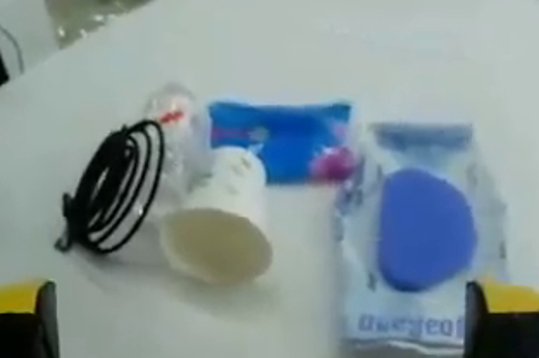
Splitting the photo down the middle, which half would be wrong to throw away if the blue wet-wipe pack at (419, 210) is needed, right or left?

Right

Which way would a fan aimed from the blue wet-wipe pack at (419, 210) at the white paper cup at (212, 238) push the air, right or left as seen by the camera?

Left

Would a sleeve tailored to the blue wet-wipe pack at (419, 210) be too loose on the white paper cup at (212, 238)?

Yes

